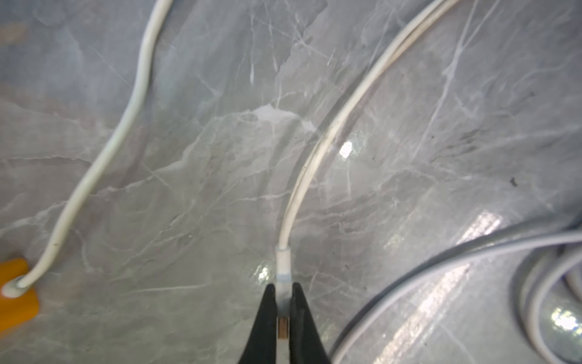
Input: How far back is point (66, 121) relative to point (493, 20), as seen by the camera?
A) 22cm B) 12cm C) 40cm D) 7cm
Output: D
Input: camera to point (427, 255) distance pls
A) 7cm B) 10cm C) 5cm D) 14cm
Output: B
Input: Depth estimate for point (387, 173), please.
A) 11cm B) 5cm C) 22cm D) 2cm
Output: A
Input: how far point (391, 97) from point (387, 173)
A) 2cm B) 4cm C) 7cm
Output: B
Input: Distance between point (427, 255) and point (385, 51) please
A) 4cm B) 7cm C) 10cm
Output: C
Input: Find the distance between point (385, 51) and the camera.
A) 15cm B) 22cm C) 11cm D) 32cm
Output: C
